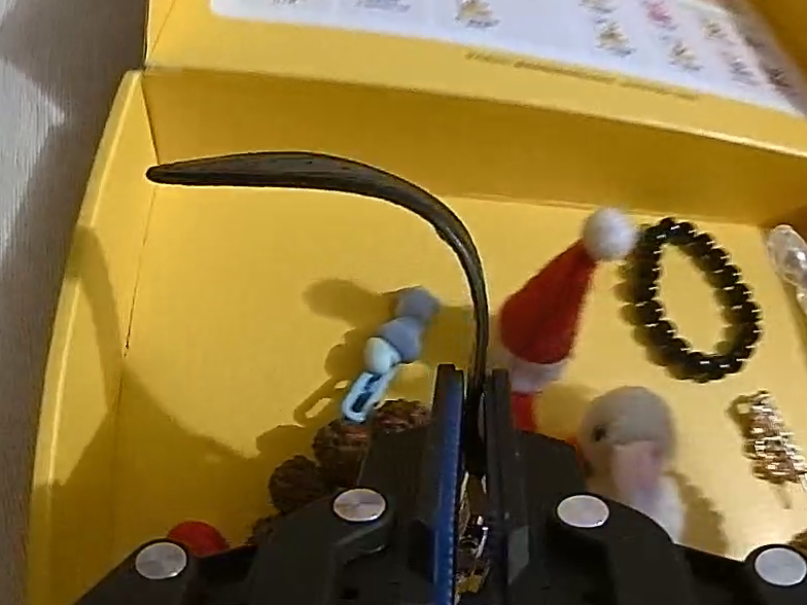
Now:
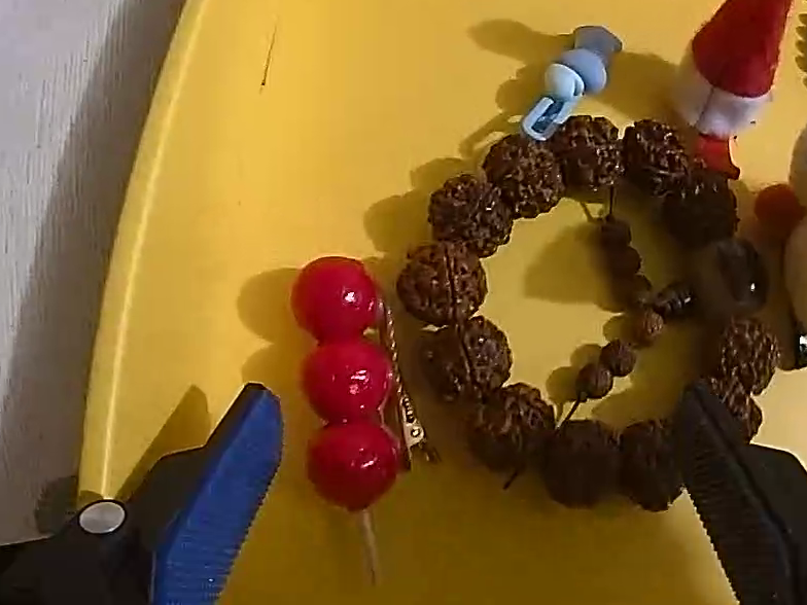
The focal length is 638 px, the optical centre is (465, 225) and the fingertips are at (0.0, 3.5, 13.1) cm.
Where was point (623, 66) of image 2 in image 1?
[439, 327]
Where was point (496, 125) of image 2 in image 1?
[325, 391]
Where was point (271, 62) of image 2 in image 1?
[130, 333]
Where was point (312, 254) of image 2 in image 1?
[175, 519]
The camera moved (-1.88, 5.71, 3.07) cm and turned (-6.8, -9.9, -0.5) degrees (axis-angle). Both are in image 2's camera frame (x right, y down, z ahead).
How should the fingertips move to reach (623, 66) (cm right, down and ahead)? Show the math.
Same point in image 1: (439, 327)
Lens distortion: small
Corrected for the turn = (439, 327) rotated by (6.8, 9.9, 0.5) degrees = (549, 251)
Parallax in y = 251 - 66 = 185 px
Pixels from centre = 251 - 225 = 26 px
Depth = (focal length * move down - pixels from centre * move ahead) / parallax = (638 * 5.71 - 26 * 3.07) / 185 = (3642.98 - 79.82) / 185 = 3563.16 / 185 = 19.3 cm
Right of the camera ≈ 5.0 cm
Down from the camera ≈ -5.0 cm
From the fingertips = (right, down, depth) - fingertips = (5.0, -5.0, 19.3) - (0.0, 3.5, 13.1) = (5.0, -8.5, 6.2) cm
Between the fingers? no
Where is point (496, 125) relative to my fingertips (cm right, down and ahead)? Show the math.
Same point in image 1: (325, 391)
Lens distortion: small
Corrected for the turn = (325, 391) rotated by (6.8, 9.9, 0.5) degrees = (438, 309)
Parallax in y = 309 - 125 = 184 px
Pixels from centre = 309 - 225 = 84 px
Depth = (focal length * move down - pixels from centre * move ahead) / parallax = (638 * 5.71 - 84 * 3.07) / 184 = (3642.98 - 257.88) / 184 = 3385.1 / 184 = 18.4 cm
Right of the camera = (x - centre x) * depth / focal length = (496 - 465) * 18.4 / 638 = 0.9 cm
Down from the camera = (y - centre y) * depth / focal length = (125 - 225) * 18.4 / 638 = -2.9 cm
From the fingertips = (right, down, depth) - fingertips = (0.9, -2.9, 18.4) - (0.0, 3.5, 13.1) = (0.9, -6.4, 5.3) cm
Between the fingers? no
